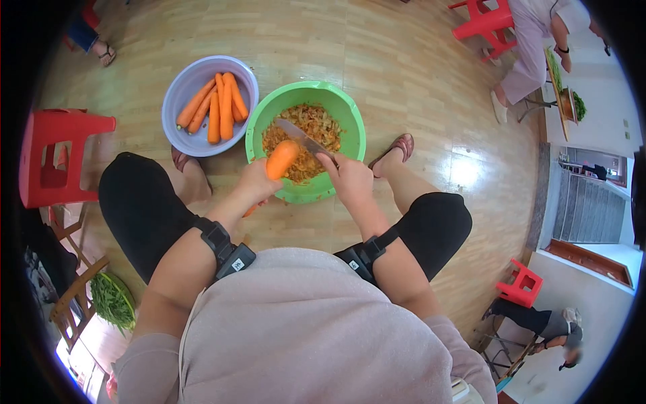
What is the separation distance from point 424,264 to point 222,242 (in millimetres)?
396

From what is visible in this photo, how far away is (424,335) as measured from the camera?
166 millimetres

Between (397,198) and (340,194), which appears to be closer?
(340,194)

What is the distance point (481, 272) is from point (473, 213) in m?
0.625

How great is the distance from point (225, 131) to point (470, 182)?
1.194 meters

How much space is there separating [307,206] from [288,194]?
0.566ft

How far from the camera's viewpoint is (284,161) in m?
0.380

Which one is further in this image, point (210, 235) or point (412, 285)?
point (412, 285)

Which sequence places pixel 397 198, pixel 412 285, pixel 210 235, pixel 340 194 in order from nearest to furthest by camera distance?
pixel 210 235 < pixel 412 285 < pixel 340 194 < pixel 397 198

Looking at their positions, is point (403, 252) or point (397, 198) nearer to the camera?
point (403, 252)

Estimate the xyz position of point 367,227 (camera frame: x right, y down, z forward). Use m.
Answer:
(0.057, 0.050, 0.350)

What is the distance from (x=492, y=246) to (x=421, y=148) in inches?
44.04

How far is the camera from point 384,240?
34.7 centimetres

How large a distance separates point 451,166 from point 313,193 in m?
0.746

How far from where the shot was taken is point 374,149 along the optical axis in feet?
2.520

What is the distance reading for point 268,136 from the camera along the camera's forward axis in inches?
24.11

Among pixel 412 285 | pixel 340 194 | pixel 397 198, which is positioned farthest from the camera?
pixel 397 198

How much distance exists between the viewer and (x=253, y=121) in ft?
1.619

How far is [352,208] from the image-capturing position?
1.181 feet

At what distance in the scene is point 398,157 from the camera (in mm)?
696

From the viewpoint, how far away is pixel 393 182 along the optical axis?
608mm

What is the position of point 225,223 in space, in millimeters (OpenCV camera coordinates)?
(-154, 36, 266)

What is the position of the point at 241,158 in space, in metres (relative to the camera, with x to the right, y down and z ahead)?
(-0.295, -0.127, 0.608)
